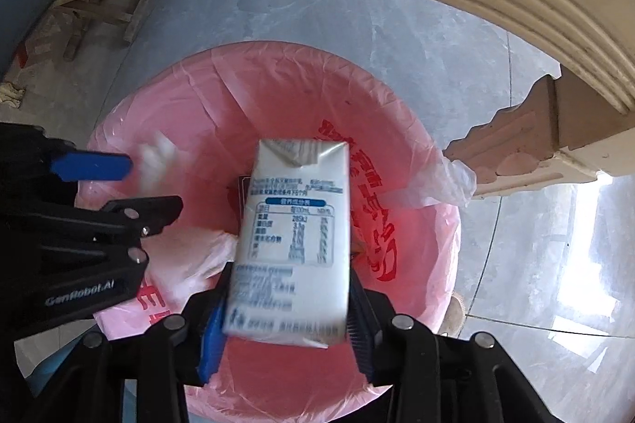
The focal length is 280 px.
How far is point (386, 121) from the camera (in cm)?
15.3
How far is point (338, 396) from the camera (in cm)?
14.1
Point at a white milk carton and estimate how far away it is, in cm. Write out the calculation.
Pixel: (291, 237)
Opposite edges: (238, 237), (350, 246)
Size in pixels = √((350 − 238)² + (246 − 237)²) = 112 px
Physical size ≈ 3.9 cm
Depth = focal length × physical size ÷ size in pixels = 280 × 3.9 ÷ 112 = 9.8 cm
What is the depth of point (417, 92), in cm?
41.4
